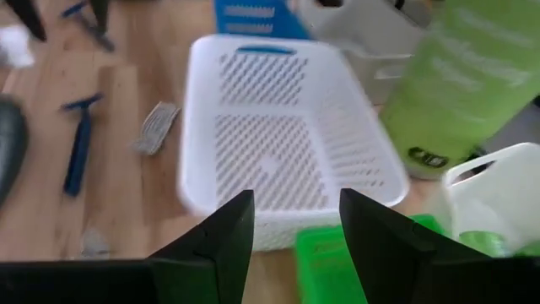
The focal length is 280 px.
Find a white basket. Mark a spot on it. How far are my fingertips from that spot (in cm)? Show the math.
Where the fingertips would meet: at (302, 198), depth ≈ 10.9 cm
White basket: at (278, 127), depth ≈ 32.0 cm
Ahead = object depth − fingertip depth = 32.0 − 10.9 = 21.1 cm
Right of the fingertips ≈ -0.7 cm
Down from the fingertips ≈ -4.7 cm
Distance = √(ahead² + right² + down²) = √(21.1² + (-0.7)² + (-4.7)²) = 21.6 cm
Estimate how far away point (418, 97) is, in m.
0.259
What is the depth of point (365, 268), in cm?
8.3
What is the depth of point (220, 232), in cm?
6.9
